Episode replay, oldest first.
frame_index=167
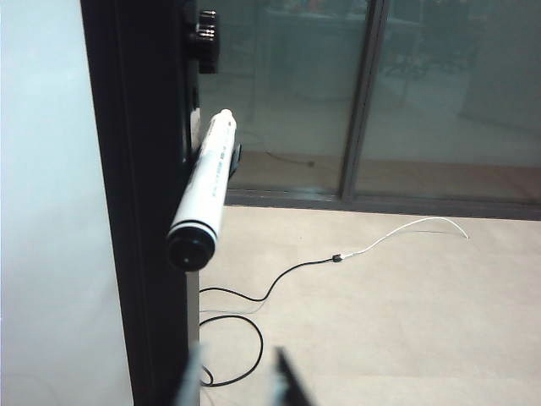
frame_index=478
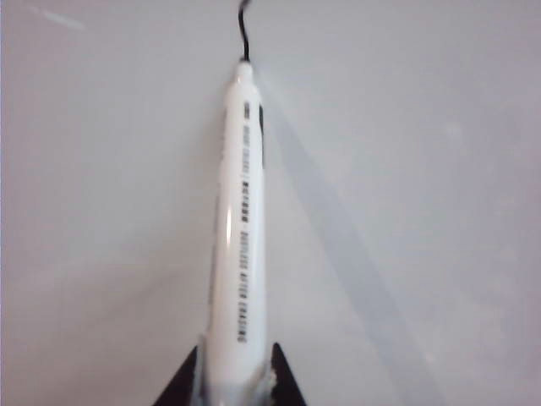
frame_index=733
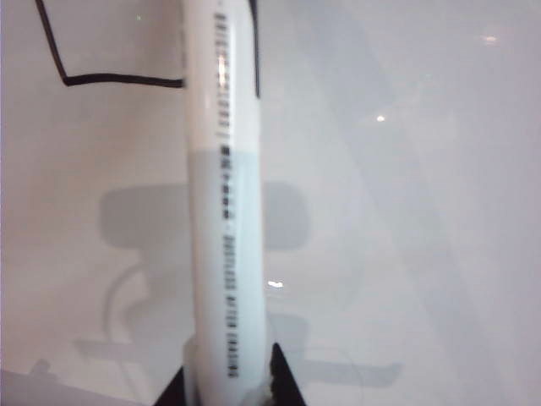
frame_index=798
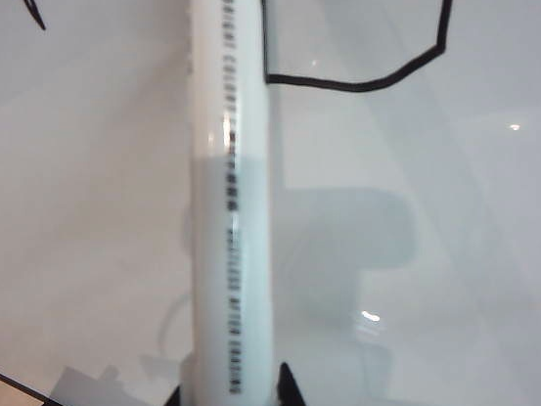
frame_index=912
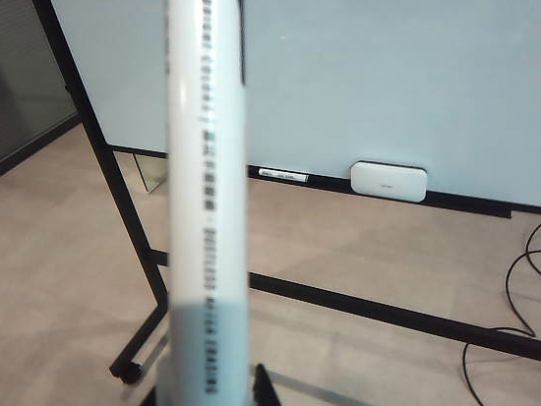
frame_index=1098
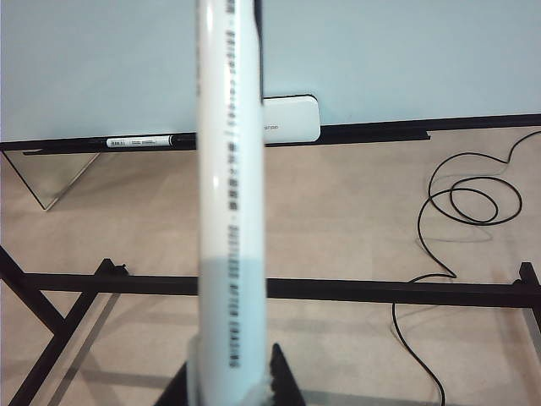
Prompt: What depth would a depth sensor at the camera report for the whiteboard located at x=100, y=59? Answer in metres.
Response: 0.5

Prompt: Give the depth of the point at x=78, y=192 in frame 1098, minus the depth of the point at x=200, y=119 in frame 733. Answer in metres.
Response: 1.7

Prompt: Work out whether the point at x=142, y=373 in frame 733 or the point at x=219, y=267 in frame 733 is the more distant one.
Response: point at x=142, y=373 in frame 733

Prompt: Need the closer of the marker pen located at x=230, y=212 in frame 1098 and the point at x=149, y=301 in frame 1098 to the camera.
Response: marker pen located at x=230, y=212 in frame 1098

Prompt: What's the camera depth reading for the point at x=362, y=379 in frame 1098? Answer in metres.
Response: 0.9

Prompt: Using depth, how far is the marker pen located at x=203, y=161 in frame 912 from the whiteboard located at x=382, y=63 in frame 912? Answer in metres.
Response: 0.7

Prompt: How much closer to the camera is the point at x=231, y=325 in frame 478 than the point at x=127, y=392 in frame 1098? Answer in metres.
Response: 0.9

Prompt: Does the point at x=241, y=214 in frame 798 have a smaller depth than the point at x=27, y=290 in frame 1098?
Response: Yep

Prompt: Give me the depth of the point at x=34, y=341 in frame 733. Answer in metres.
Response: 0.3

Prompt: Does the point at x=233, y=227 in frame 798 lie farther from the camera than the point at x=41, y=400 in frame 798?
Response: Nope

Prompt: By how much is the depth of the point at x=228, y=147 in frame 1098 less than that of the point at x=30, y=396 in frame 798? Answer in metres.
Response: 0.4

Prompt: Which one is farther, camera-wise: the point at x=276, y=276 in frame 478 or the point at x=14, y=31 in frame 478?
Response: point at x=14, y=31 in frame 478

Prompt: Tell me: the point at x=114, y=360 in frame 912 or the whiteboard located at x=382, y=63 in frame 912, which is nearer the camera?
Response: whiteboard located at x=382, y=63 in frame 912

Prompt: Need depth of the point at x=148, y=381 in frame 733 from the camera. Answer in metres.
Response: 0.3

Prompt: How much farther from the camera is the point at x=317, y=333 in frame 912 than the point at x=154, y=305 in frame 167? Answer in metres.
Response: 1.2

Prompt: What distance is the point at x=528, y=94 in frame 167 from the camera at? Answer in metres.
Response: 1.5

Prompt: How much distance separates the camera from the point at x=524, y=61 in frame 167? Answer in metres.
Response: 1.4

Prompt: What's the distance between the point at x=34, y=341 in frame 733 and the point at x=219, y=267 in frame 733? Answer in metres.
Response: 0.3

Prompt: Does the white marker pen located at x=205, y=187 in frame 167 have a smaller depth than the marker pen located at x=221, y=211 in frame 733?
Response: Nope

